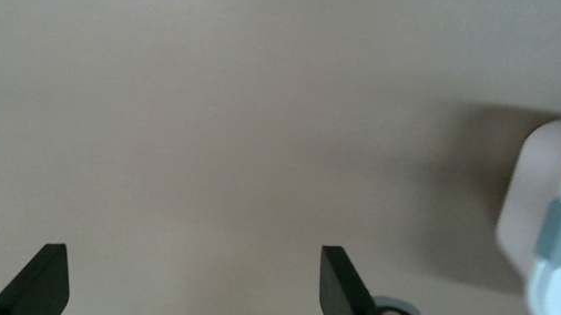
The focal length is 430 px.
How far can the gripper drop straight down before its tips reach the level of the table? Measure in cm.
44.1
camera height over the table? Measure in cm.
58.7
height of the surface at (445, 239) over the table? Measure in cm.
0.0
